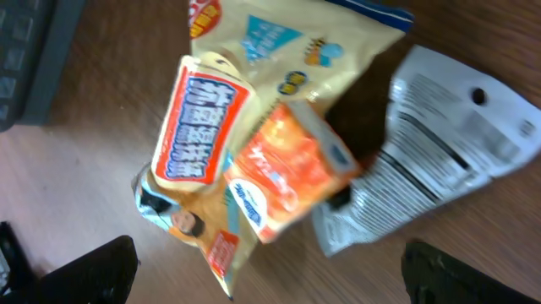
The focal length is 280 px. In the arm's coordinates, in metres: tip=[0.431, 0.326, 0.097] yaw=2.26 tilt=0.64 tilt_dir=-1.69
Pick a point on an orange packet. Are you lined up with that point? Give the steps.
Orange packet: at (293, 167)
Going straight down, the gripper lands at: (325, 213)
Error right in the picture ≈ -0.010 m
Error up in the picture ≈ 0.027 m
Picture right, in the arm's axes = (cos(yaw), sin(yaw)) = (cos(2.26), sin(2.26)) = (-0.636, 0.772)
Picture up, in the arm's axes = (-sin(yaw), cos(yaw)) = (-0.772, -0.636)
Move = error right · picture right + error up · picture up = -0.010 · (-0.636, 0.772) + 0.027 · (-0.772, -0.636) = (-0.014, -0.025) m
New position = tip + move = (0.431, 0.326) + (-0.014, -0.025) = (0.417, 0.301) m
Length of the move = √((-0.014)² + (-0.025)²) = 0.029 m
Lined up (within 0.02 m)? 0.029 ≥ 0.02, so no
